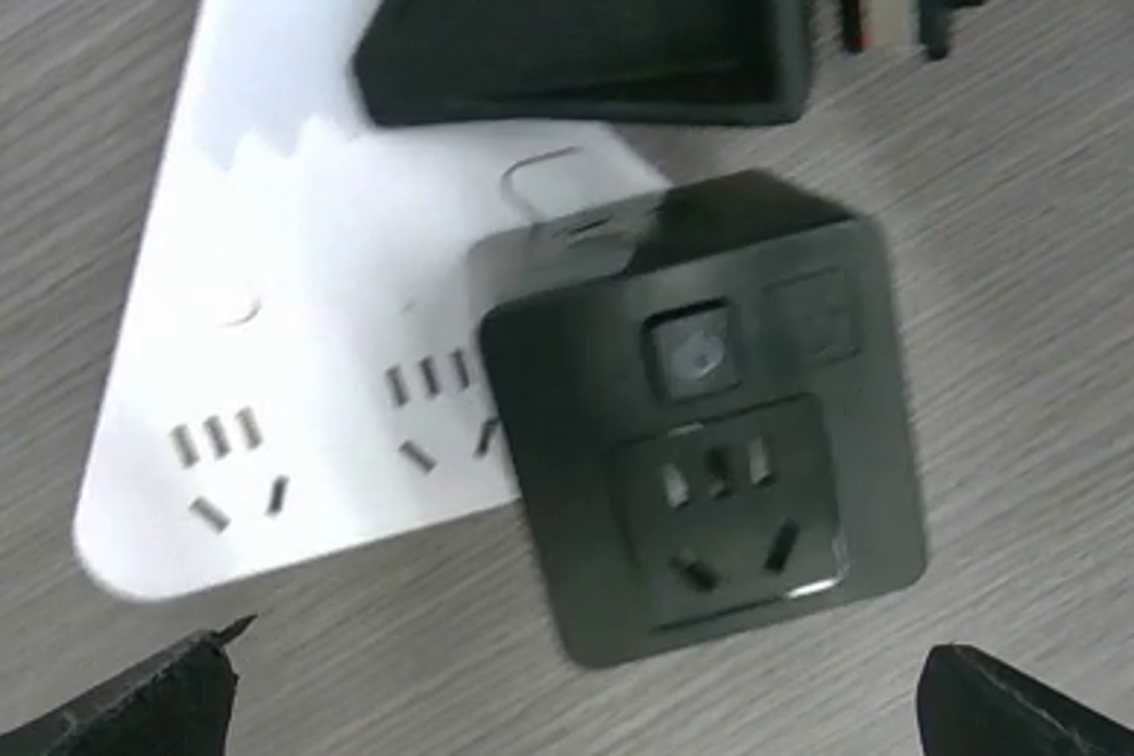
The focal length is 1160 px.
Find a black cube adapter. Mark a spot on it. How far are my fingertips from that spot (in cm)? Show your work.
Where the fingertips would meet: pixel (586, 669), depth: about 14.9 cm
Black cube adapter: pixel (690, 353), depth: about 15.9 cm
Forward = object depth - fingertip depth = 15.9 - 14.9 = 1.0 cm
Right of the fingertips: about 1.4 cm
Down from the fingertips: about -4.2 cm
Total distance = sqrt(forward^2 + right^2 + down^2) = sqrt(1.0^2 + 1.4^2 + (-4.2)^2) = 4.5 cm
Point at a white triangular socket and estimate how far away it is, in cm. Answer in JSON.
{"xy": [300, 402], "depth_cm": 21.3}
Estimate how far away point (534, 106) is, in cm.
18.3
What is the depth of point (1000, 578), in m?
0.265
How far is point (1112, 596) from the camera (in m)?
0.267
